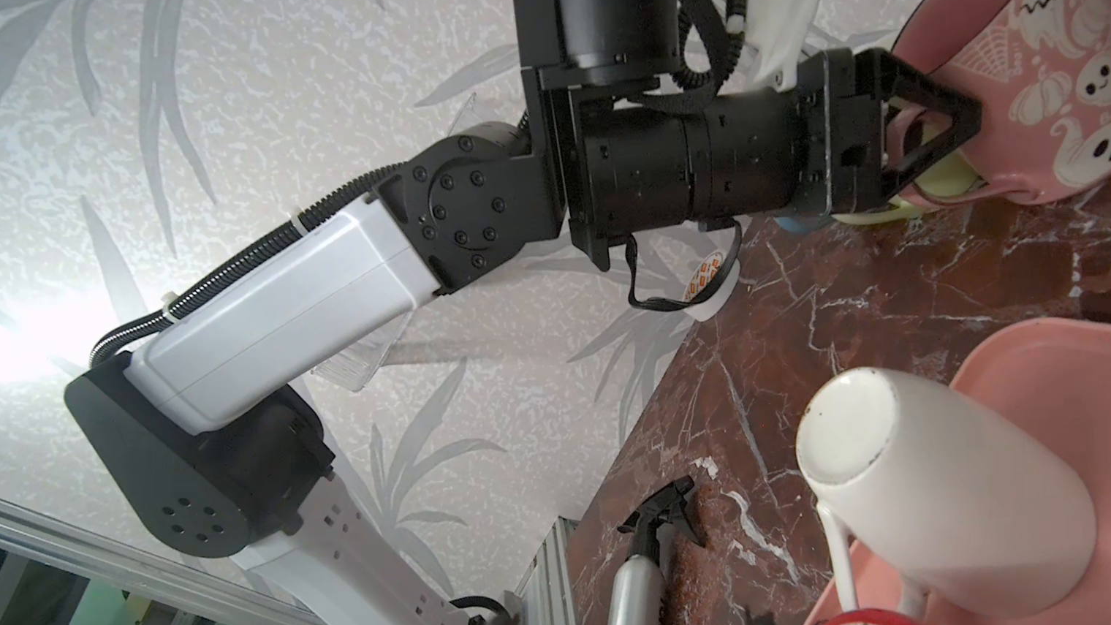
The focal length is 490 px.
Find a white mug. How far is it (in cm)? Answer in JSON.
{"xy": [927, 474], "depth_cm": 18.5}
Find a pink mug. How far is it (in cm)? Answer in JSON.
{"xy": [1019, 33], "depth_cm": 23.2}
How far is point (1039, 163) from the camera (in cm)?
27.1
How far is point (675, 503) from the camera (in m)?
0.47
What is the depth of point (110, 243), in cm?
59.9
